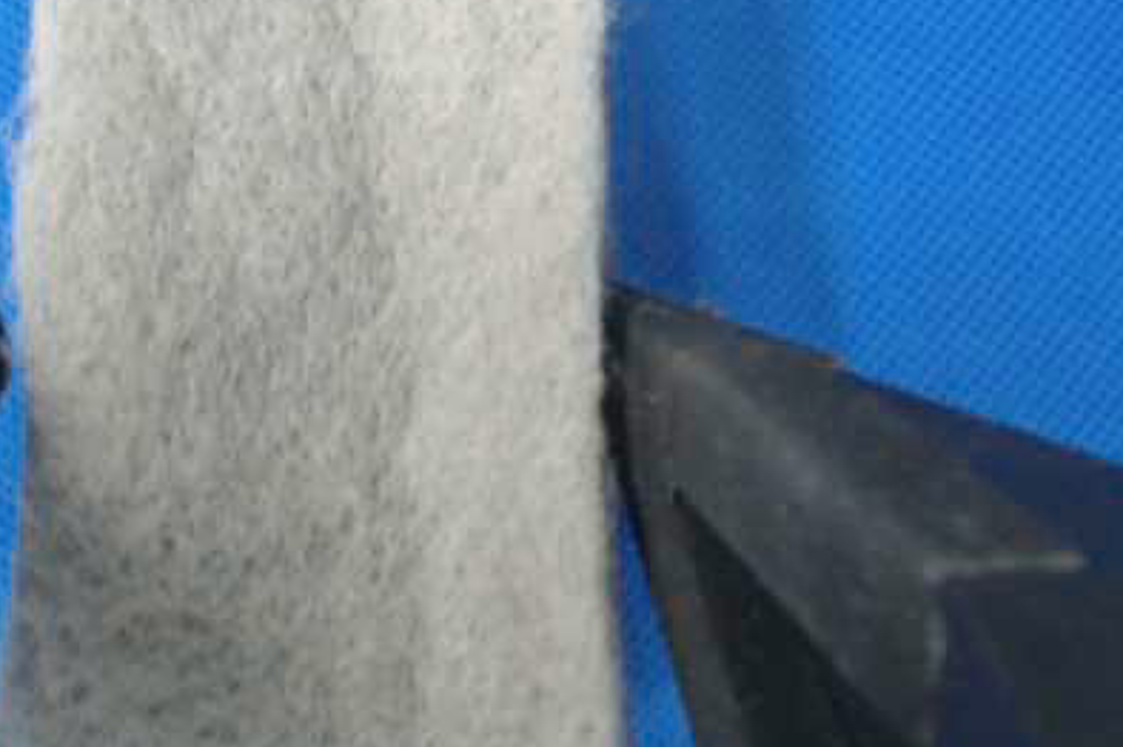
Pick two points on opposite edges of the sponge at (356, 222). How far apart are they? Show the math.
True size ≈ 5.1 cm
Endpoints: (15, 222), (599, 222)
Size in pixels = 599 − 15 = 584 px
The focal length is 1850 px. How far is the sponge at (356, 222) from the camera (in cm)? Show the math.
Distance from the camera = focal length × true size / size in pixels = 1850 × 5.1 / 584 = 16.2 cm
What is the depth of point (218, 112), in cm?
16.3
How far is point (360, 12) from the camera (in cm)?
16.4
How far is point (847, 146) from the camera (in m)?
0.192
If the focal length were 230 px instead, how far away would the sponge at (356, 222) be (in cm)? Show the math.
Distance from the camera = focal length × true size / size in pixels = 230 × 5.1 / 584 = 2.0 cm
